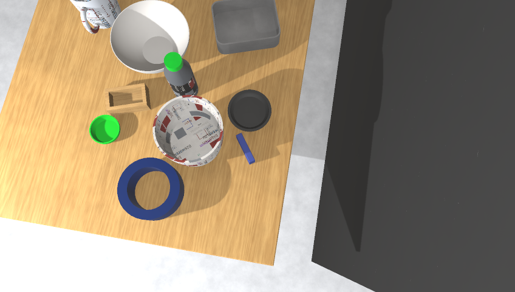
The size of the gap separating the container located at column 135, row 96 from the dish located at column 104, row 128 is 0.4 centimeters.
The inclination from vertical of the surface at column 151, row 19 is 41 degrees.
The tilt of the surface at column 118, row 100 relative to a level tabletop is 0 degrees.
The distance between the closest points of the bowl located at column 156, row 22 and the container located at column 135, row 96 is 1.9 centimeters.
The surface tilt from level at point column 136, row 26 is 49 degrees.
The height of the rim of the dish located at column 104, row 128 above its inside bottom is 1.5 centimeters.
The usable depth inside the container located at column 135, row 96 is 2.3 centimeters.
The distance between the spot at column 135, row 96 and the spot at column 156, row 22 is 15.9 centimeters.
